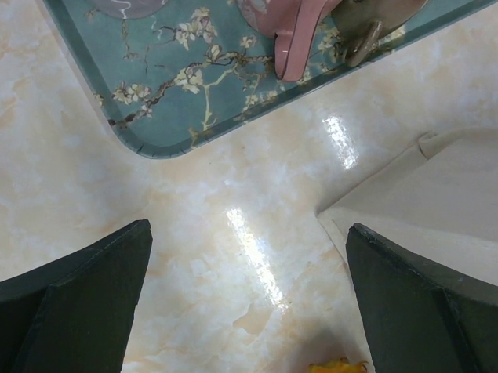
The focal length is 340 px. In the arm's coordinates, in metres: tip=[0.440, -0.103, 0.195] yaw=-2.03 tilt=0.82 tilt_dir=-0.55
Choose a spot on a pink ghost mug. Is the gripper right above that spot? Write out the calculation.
Pink ghost mug: pixel (285, 19)
Going straight down, the gripper lands at: (226, 198)
Error right in the picture: about 0.041 m
Error up in the picture: about 0.143 m
Picture right, in the arm's axes = (cos(yaw), sin(yaw)) = (cos(-2.03), sin(-2.03)) = (-0.443, -0.896)
Picture up, in the arm's axes = (-sin(yaw), cos(yaw)) = (0.896, -0.443)
Move = error right * picture right + error up * picture up = 0.041 * (-0.443, -0.896) + 0.143 * (0.896, -0.443) = (0.110, -0.100) m
Target = tip + move = (0.440, -0.103) + (0.110, -0.100) = (0.550, -0.203) m
Distance to move = sqrt(0.110^2 + (-0.100)^2) = 0.149 m
Lined up (within 0.02 m)? 0.149 >= 0.02, so no
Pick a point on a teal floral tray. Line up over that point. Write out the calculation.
Teal floral tray: pixel (176, 66)
Going straight down, the gripper lands at: (226, 198)
Error right in the picture: about -0.046 m
Error up in the picture: about 0.119 m
Picture right, in the arm's axes = (cos(yaw), sin(yaw)) = (cos(-2.03), sin(-2.03)) = (-0.443, -0.896)
Picture up, in the arm's axes = (-sin(yaw), cos(yaw)) = (0.896, -0.443)
Move = error right * picture right + error up * picture up = -0.046 * (-0.443, -0.896) + 0.119 * (0.896, -0.443) = (0.127, -0.012) m
Target = tip + move = (0.440, -0.103) + (0.127, -0.012) = (0.567, -0.115) m
Distance to move = sqrt(0.127^2 + (-0.012)^2) = 0.128 m
Already lined up (within 0.02 m)? 0.128 >= 0.02, so no
